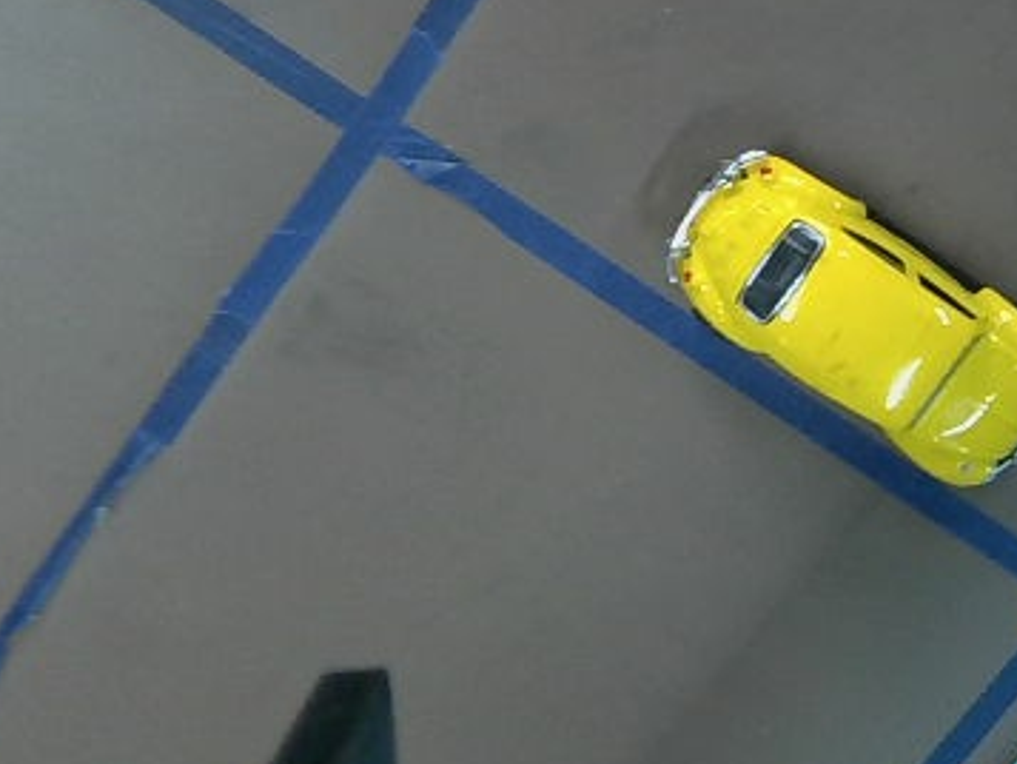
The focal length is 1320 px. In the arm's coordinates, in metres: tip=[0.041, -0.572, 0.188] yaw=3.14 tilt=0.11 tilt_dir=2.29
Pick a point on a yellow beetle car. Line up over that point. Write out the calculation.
Yellow beetle car: at (781, 257)
Where the gripper would land: (684, 307)
Gap right in the image ≈ 0.021 m
Gap up in the image ≈ 0.020 m
Image right, in the arm's axes = (cos(yaw), sin(yaw)) = (cos(3.14), sin(3.14)) = (-1.000, 0.002)
Image up, in the arm's axes = (-sin(yaw), cos(yaw)) = (-0.002, -1.000)
Move = gap right * image right + gap up * image up = 0.021 * (-1.000, 0.002) + 0.020 * (-0.002, -1.000) = (-0.021, -0.020) m
Goal = tip + move = (0.041, -0.572) + (-0.021, -0.020) = (0.020, -0.592) m
Distance to move = sqrt((-0.021)^2 + (-0.020)^2) = 0.029 m
Lined up before moving (within 0.02 m)? 0.029 >= 0.02, so no
